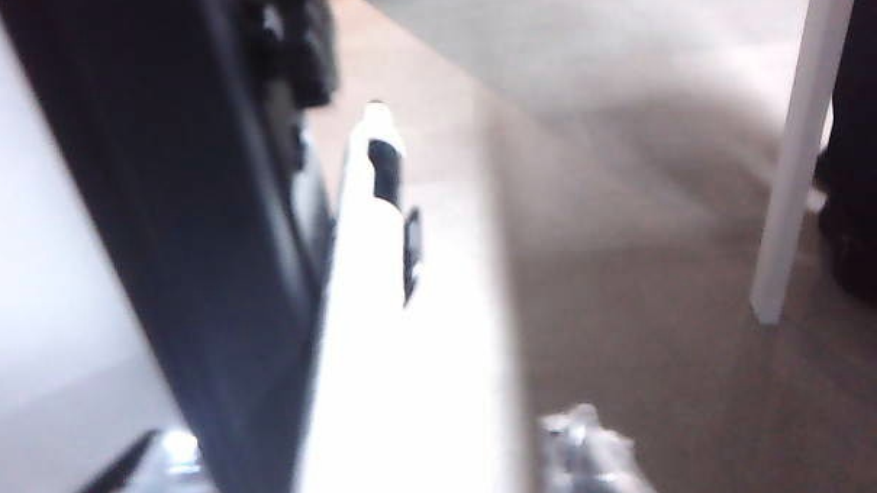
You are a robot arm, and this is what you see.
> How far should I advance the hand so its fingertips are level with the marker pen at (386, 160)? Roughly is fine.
About 8cm, forward only.
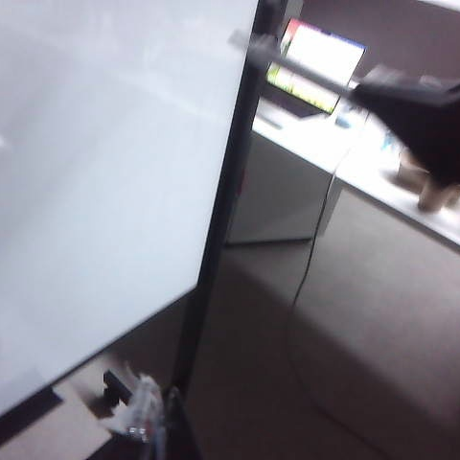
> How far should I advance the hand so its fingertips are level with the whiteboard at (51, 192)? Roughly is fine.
About 34cm, forward only.
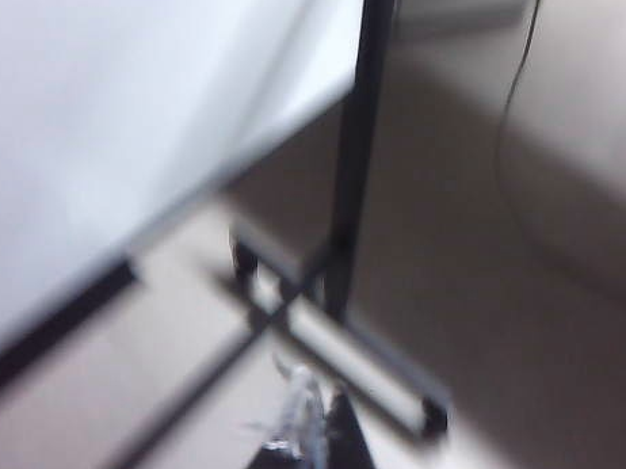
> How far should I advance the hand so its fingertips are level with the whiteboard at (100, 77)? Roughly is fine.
About 31cm, forward only.
